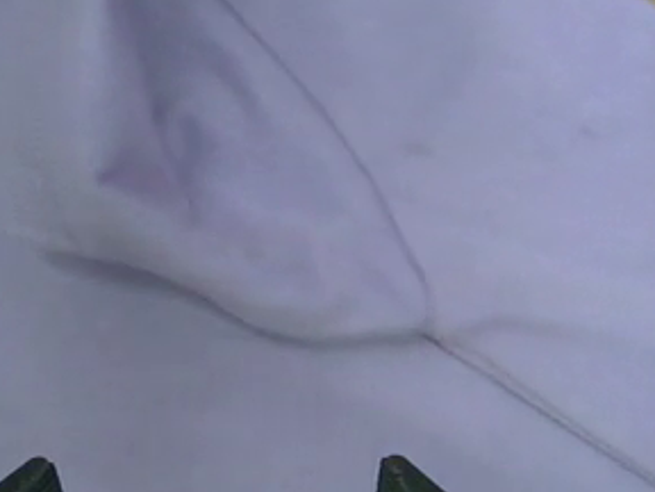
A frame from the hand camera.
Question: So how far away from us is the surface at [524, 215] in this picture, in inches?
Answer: 8.8 inches.

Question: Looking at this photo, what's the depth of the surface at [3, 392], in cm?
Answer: 22.6 centimetres.

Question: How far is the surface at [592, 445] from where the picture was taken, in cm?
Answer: 21.6 centimetres.

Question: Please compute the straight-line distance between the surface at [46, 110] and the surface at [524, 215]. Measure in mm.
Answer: 121 millimetres.

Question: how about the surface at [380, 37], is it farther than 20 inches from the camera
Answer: No.

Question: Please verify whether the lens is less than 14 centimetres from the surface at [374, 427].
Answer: No.

